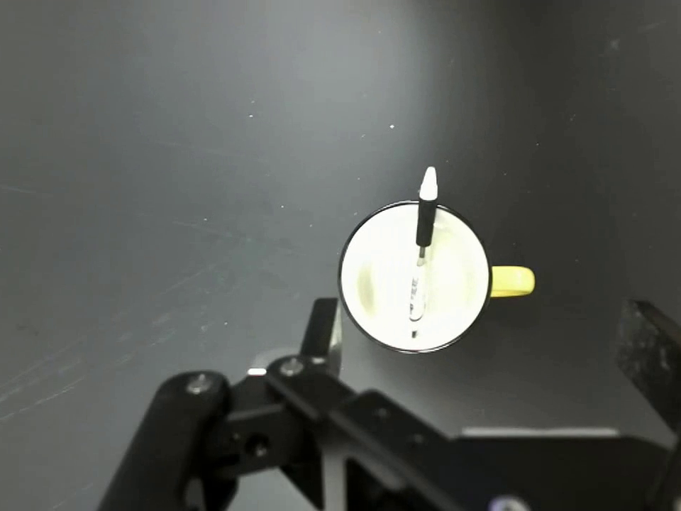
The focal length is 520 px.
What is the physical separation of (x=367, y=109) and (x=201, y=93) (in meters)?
0.15

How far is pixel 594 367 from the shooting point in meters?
0.37

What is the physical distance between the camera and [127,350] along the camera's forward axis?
0.43m

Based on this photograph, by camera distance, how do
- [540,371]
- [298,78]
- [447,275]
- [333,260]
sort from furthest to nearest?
1. [298,78]
2. [333,260]
3. [540,371]
4. [447,275]

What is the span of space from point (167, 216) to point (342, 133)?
16.1 cm

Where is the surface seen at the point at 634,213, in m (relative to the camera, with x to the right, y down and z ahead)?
(0.228, -0.032, 0.386)

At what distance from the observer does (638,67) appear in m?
0.40

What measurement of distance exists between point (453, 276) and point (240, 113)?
24.5 centimetres

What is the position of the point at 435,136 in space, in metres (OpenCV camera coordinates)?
(0.078, -0.097, 0.421)

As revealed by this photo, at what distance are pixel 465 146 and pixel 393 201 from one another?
0.242ft

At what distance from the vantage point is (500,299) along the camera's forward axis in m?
0.39

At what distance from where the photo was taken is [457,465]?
7.6 centimetres

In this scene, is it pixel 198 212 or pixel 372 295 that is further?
pixel 198 212

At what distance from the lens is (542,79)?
41.5 cm

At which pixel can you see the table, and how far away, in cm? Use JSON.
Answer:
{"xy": [176, 177], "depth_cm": 45.2}

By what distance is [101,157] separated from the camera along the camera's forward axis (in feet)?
1.53

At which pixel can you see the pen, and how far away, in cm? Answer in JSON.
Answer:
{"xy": [425, 231], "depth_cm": 32.3}

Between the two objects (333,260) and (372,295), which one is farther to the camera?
(333,260)

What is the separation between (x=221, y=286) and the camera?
43.0 centimetres
